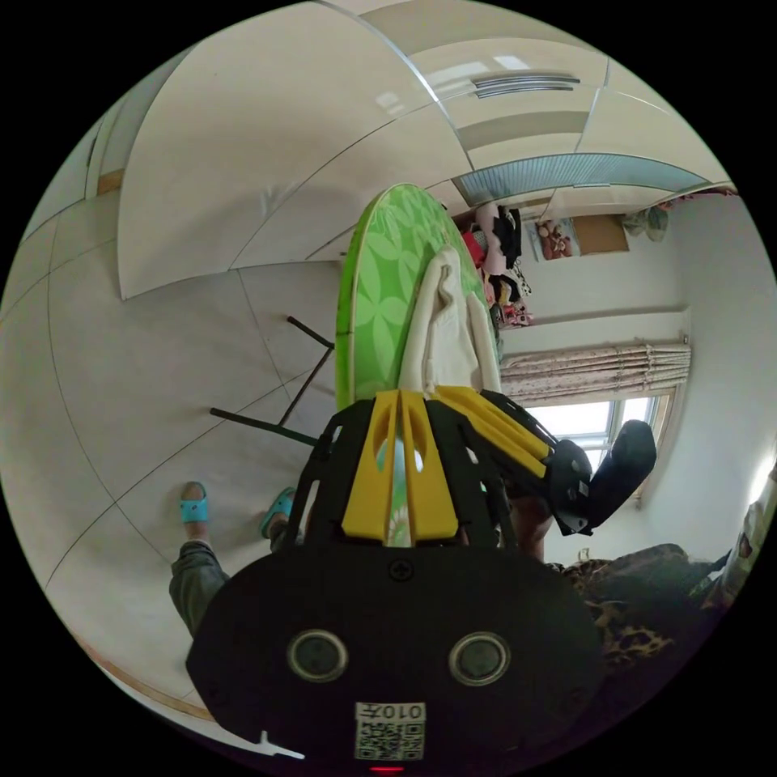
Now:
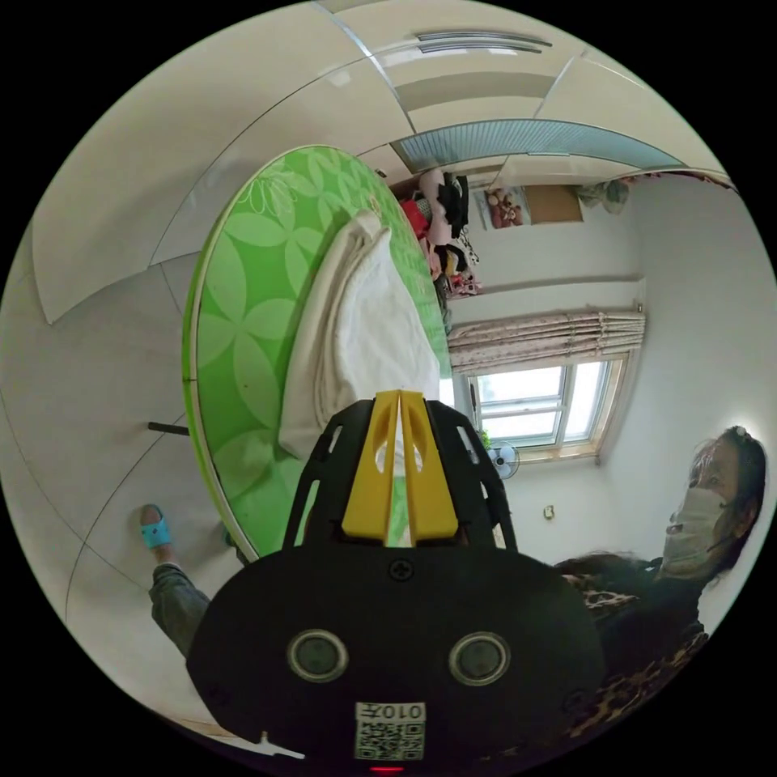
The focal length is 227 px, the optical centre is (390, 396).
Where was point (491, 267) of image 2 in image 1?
[542, 298]
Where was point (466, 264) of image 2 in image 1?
[519, 295]
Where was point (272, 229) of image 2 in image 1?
[390, 248]
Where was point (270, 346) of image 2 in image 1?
[394, 331]
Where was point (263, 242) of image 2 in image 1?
[387, 257]
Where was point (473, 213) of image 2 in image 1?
[526, 244]
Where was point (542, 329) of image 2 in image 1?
[591, 361]
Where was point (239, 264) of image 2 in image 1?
[376, 269]
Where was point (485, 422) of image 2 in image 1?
hidden
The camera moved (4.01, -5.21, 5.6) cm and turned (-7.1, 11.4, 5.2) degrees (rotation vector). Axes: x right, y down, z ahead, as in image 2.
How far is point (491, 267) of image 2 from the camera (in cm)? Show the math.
Match in image 1: (542, 298)
Lens distortion: too large to triangulate
Estimated depth ≈ 180.9 cm
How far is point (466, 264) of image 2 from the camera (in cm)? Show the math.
Match in image 1: (519, 295)
Lens distortion: too large to triangulate
Estimated depth ≈ 154.7 cm
